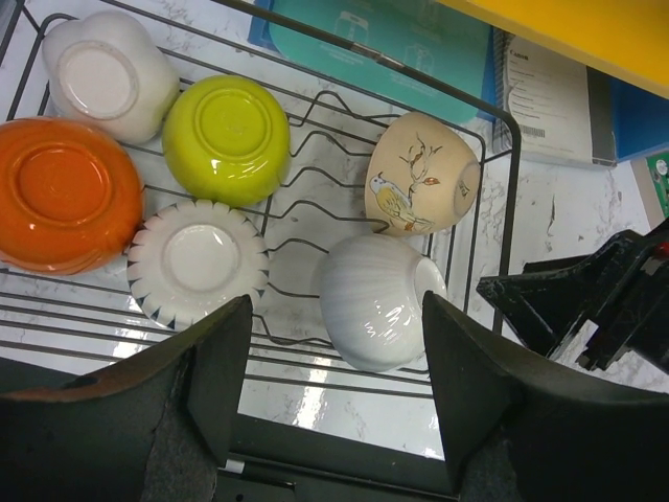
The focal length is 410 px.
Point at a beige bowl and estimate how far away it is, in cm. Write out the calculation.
Pixel: (423, 173)
Opposite edges: (407, 234), (439, 122)
Size in pixels = sqrt((439 - 407)^2 + (234 - 122)^2) = 116 px
Actual size: about 9.6 cm
Distance = focal length * actual size / size in pixels = 410 * 9.6 / 116 = 33.9 cm
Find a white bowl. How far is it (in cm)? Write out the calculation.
Pixel: (374, 277)
Opposite edges: (351, 364), (399, 241)
Size in pixels = sqrt((399 - 351)^2 + (364 - 241)^2) = 132 px
Actual size: about 10.4 cm
Distance = focal length * actual size / size in pixels = 410 * 10.4 / 132 = 32.3 cm
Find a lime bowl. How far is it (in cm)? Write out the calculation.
Pixel: (226, 135)
Opposite edges: (162, 137), (288, 145)
Size in pixels = sqrt((288 - 162)^2 + (145 - 137)^2) = 126 px
Actual size: about 10.1 cm
Distance = focal length * actual size / size in pixels = 410 * 10.1 / 126 = 32.9 cm
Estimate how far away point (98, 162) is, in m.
0.273
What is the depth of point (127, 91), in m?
0.302
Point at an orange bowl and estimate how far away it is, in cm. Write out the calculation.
Pixel: (70, 185)
Opposite edges: (71, 121), (71, 273)
Size in pixels = 273 - 121 = 152 px
Actual size: about 10.5 cm
Distance = focal length * actual size / size in pixels = 410 * 10.5 / 152 = 28.3 cm
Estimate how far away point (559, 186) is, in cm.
52.3
